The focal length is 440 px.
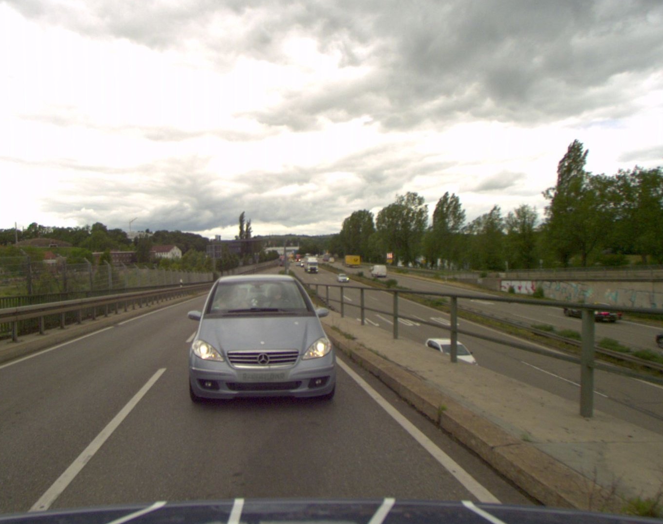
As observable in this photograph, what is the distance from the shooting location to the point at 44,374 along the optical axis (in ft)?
22.8

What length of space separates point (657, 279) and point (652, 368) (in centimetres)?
2197

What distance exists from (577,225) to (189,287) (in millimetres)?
51164

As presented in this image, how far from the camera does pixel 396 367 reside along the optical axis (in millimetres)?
7229

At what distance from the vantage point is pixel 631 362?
27.0m

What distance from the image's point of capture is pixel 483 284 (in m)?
73.4

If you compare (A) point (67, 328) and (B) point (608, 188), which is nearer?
(A) point (67, 328)

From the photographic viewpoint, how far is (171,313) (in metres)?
19.2

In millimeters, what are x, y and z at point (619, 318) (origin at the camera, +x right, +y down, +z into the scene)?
(21564, 4564, 40475)

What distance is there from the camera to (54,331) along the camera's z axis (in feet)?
37.8

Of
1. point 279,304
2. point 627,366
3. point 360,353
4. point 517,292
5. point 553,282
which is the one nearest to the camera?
point 279,304

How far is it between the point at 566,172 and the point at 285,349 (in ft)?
264

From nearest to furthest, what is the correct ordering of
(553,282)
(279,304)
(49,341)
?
1. (279,304)
2. (49,341)
3. (553,282)

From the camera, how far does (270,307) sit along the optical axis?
6.73 metres

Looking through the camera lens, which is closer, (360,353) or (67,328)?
(360,353)

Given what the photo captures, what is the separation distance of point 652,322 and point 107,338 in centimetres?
4386

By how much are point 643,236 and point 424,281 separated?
34.4 meters

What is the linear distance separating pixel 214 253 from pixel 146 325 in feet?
181

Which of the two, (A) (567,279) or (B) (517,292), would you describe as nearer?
(A) (567,279)

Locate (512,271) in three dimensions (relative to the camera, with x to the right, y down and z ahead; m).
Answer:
(27.15, 1.73, 78.92)

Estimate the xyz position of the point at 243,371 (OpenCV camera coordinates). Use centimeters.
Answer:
(-102, 120, 477)

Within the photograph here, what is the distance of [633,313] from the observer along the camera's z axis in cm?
4047

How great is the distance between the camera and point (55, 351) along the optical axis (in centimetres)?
924
